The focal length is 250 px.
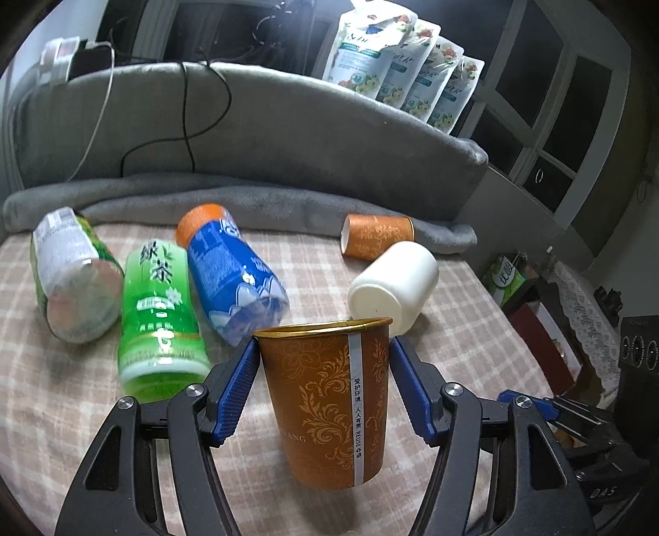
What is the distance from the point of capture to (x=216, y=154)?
26.8cm

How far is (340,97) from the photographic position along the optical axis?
25.9cm

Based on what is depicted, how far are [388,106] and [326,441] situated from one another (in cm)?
37.5

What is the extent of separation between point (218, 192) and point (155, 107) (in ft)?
0.462

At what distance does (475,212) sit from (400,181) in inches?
9.02

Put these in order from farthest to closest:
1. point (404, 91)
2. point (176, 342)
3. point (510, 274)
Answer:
point (510, 274), point (404, 91), point (176, 342)

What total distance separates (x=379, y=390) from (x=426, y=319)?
0.709ft

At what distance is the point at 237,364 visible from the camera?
9.2 centimetres

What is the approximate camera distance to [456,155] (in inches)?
13.93

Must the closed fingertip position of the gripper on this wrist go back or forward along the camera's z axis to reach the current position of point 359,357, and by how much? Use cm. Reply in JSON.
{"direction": "back", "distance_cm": 3.6}

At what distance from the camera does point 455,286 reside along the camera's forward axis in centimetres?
36.8

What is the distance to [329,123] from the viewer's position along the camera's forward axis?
281mm

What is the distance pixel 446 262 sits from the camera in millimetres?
414

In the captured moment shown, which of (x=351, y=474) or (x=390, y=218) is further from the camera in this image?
(x=390, y=218)

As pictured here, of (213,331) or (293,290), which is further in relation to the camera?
(293,290)

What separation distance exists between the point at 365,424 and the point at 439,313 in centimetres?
25.4

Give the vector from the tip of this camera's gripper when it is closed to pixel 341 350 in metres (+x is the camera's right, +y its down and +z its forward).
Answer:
(0.007, -0.006, -0.038)

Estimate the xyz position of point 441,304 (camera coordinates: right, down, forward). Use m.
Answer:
(0.163, 0.041, 0.325)

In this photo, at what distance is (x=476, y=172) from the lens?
1.264ft

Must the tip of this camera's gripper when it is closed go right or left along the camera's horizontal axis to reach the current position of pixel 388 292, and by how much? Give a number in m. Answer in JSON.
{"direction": "right", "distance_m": 0.053}

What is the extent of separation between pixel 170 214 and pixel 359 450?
296 mm

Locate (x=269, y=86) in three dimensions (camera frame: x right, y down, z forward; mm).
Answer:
(-63, -216, 228)

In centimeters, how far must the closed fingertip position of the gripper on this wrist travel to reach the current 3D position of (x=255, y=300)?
5.8

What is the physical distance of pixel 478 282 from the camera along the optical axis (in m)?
0.400

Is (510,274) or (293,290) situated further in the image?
(510,274)

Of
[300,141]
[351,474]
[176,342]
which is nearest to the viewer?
[351,474]

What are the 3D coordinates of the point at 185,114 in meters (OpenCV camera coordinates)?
(-0.160, -0.184, 0.216)
